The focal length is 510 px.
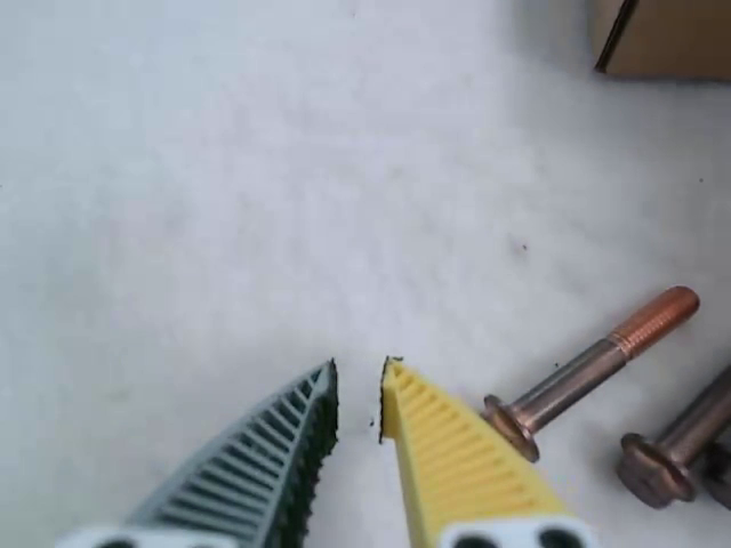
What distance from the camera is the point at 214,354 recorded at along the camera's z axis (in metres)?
0.17

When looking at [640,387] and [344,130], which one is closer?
[640,387]

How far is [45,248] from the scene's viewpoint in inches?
7.61

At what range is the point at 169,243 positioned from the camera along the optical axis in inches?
7.42

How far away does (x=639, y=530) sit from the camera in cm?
14.2

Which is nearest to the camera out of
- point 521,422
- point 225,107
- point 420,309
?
point 521,422

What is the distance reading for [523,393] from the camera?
0.517 feet

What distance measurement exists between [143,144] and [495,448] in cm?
17.7

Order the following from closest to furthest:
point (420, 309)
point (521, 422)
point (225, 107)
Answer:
1. point (521, 422)
2. point (420, 309)
3. point (225, 107)

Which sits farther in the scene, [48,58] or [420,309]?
[48,58]

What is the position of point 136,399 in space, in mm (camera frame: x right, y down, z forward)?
(-76, 41, 171)

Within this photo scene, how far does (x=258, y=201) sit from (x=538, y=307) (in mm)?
105

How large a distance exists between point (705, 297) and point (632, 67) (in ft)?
0.27

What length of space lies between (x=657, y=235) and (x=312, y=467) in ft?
0.45

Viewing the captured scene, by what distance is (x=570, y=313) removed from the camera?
0.16 meters

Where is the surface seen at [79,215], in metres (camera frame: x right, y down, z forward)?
(-0.109, -0.023, 0.196)

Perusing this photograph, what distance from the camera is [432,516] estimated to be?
0.08 m

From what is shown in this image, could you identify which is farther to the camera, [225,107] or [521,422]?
[225,107]

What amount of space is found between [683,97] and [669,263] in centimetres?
6.4

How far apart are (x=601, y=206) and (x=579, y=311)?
1.49 inches

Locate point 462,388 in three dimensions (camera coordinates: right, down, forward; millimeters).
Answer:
(30, 35, 160)

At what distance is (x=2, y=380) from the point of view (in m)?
0.18

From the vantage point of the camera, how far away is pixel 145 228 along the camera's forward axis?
0.628 ft
